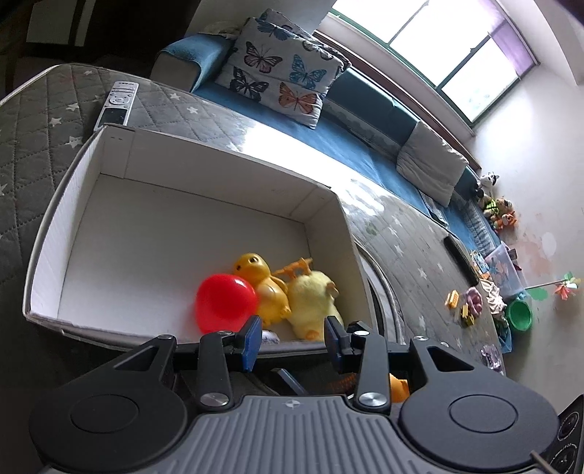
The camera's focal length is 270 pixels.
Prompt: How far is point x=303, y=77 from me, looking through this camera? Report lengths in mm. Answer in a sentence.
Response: It's about 1226 mm away.

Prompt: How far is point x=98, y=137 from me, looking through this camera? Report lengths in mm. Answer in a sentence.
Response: It's about 172 mm away.

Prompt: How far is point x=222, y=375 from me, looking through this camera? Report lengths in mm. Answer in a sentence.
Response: It's about 72 mm away.

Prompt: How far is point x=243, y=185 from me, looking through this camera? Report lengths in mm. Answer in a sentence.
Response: It's about 286 mm away.

